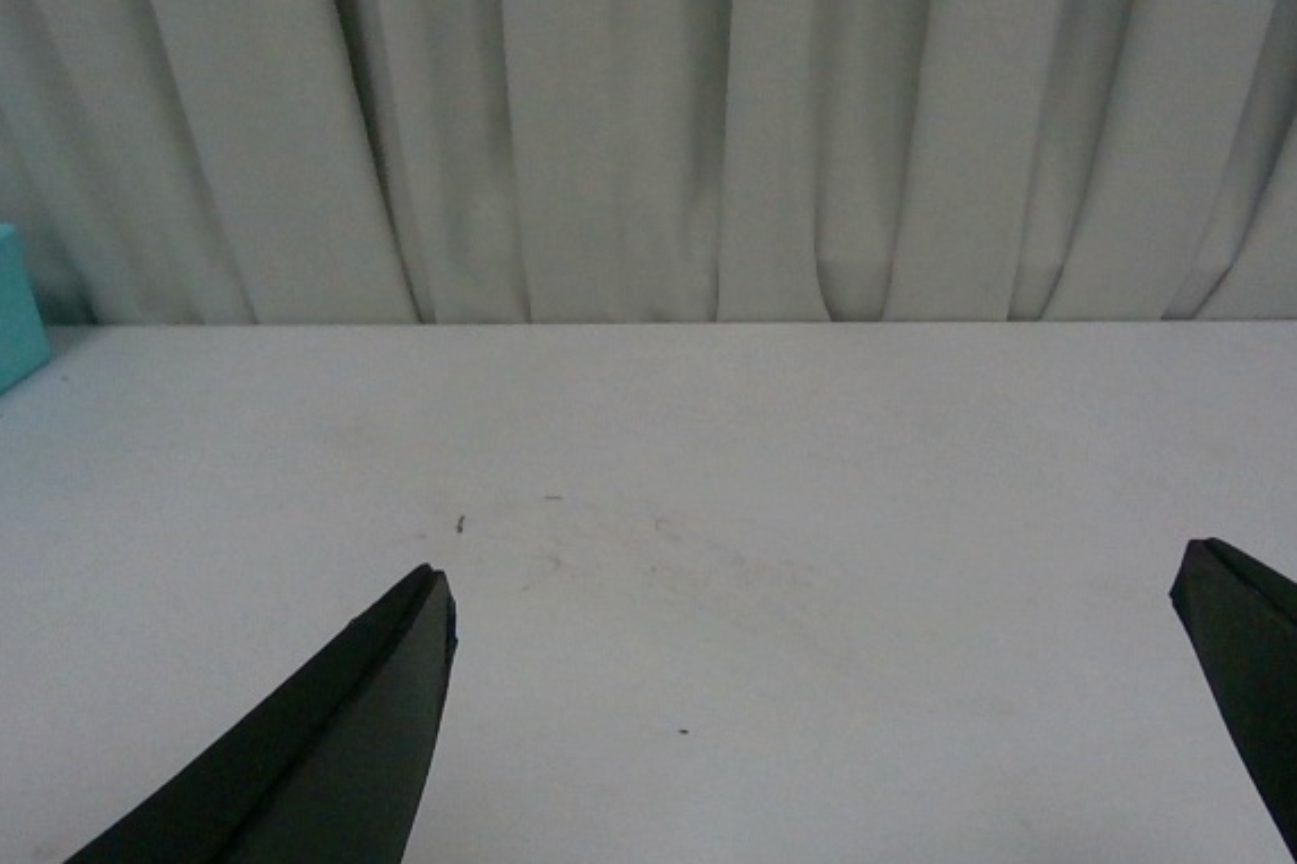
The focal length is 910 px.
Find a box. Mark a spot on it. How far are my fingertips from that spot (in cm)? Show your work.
Where the fingertips would meet: pixel (774, 572), depth ≈ 10.0 cm
Box: pixel (7, 309), depth ≈ 58.8 cm
Ahead = object depth - fingertip depth = 58.8 - 10.0 = 48.8 cm
Right of the fingertips ≈ -46.6 cm
Down from the fingertips ≈ -6.2 cm
Straight-line distance = sqrt(ahead^2 + right^2 + down^2) = sqrt(48.8^2 + (-46.6)^2 + (-6.2)^2) = 67.8 cm
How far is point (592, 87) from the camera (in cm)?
55.8
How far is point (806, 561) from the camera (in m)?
0.47
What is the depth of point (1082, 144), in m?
0.59
